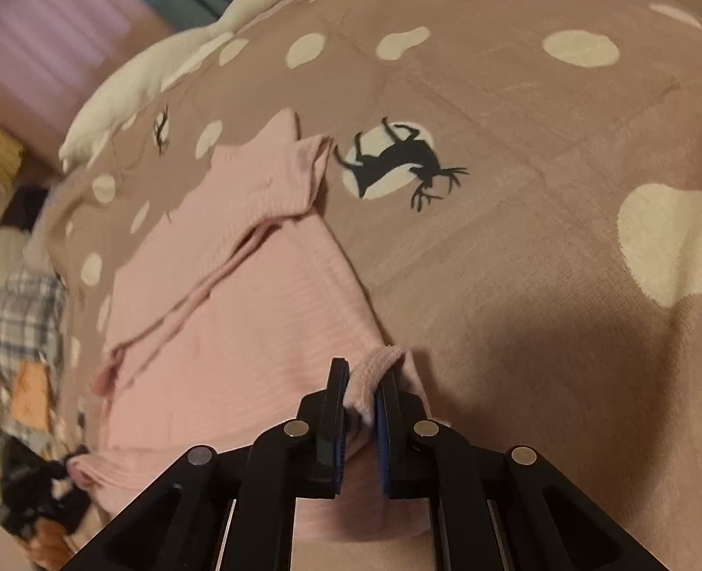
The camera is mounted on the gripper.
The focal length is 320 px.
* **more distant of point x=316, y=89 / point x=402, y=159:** point x=316, y=89
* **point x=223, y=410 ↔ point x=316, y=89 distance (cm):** 33
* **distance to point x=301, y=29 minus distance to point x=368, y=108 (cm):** 14
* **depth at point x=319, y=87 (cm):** 31
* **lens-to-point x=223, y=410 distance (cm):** 18
